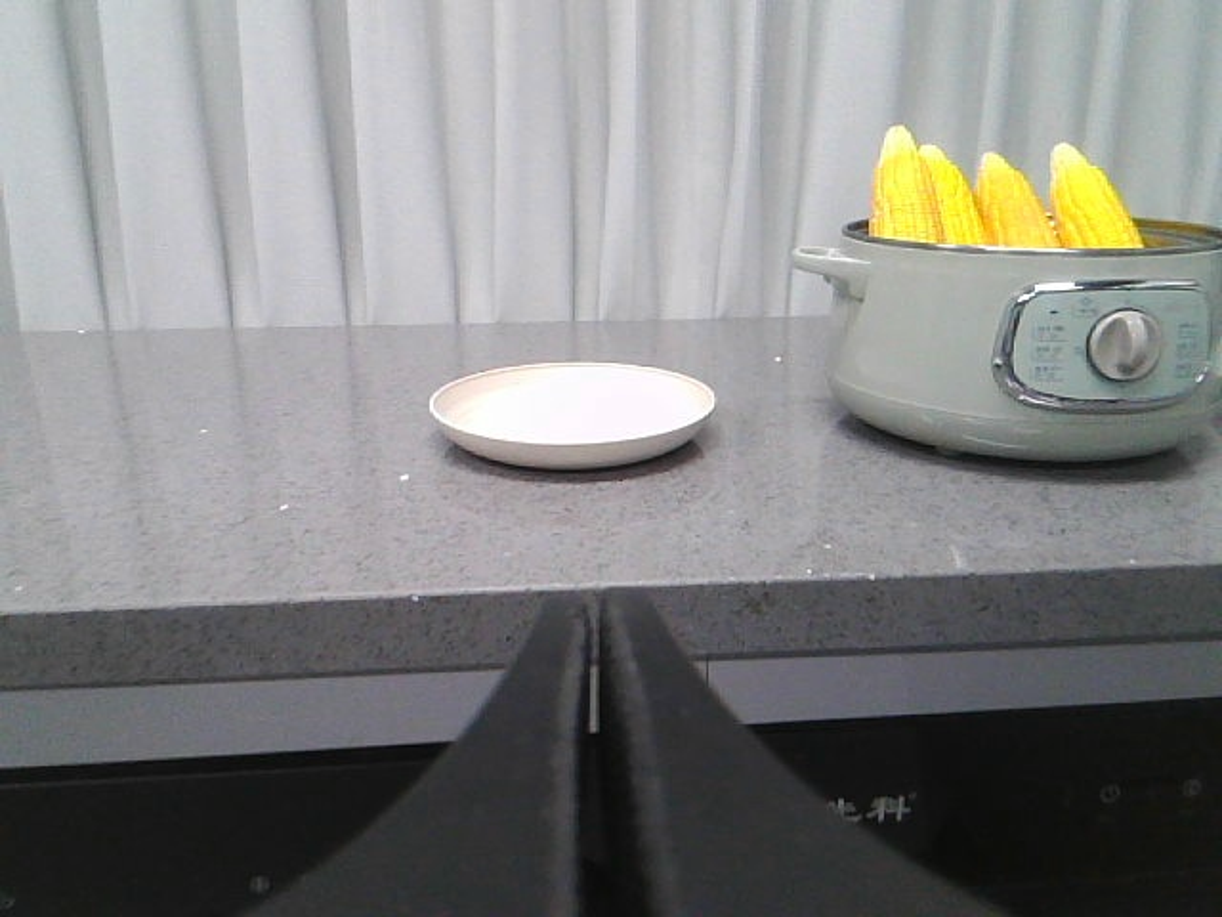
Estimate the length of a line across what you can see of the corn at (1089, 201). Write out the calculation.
Real size ~ 4.4 cm
Edge pixels: (1056, 220), (1113, 188)
Size in pixels = sqrt((1113 - 1056)**2 + (220 - 188)**2) = 65 px
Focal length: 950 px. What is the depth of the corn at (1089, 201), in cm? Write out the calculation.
Depth = focal length * real size / size in pixels = 950 * 4.4 / 65 = 64.3 cm
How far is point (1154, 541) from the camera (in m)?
0.48
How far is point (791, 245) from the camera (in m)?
1.05
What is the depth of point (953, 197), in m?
0.69
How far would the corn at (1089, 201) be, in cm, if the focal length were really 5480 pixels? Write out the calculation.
Depth = focal length * real size / size in pixels = 5480 * 4.4 / 65 = 371.0 cm
